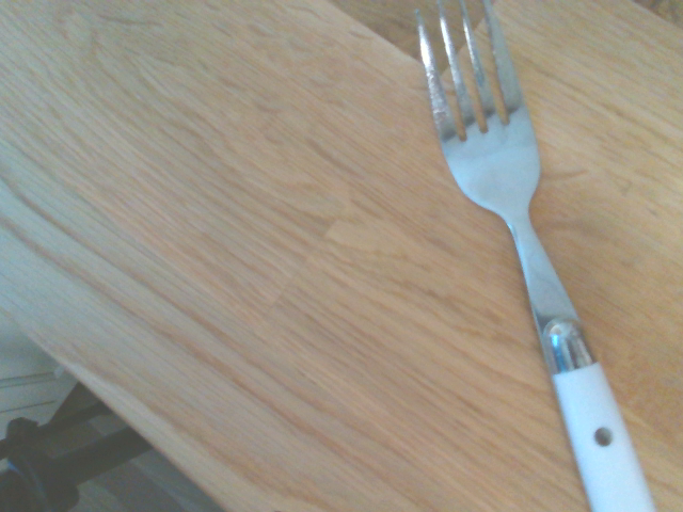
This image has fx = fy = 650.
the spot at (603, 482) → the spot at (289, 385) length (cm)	9.4
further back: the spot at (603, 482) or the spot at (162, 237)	spot at (162, 237)
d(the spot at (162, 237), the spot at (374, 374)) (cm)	8.3
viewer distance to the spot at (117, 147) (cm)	22.2
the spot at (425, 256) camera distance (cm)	20.2
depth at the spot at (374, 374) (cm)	20.1
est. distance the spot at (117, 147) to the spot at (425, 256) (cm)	11.1
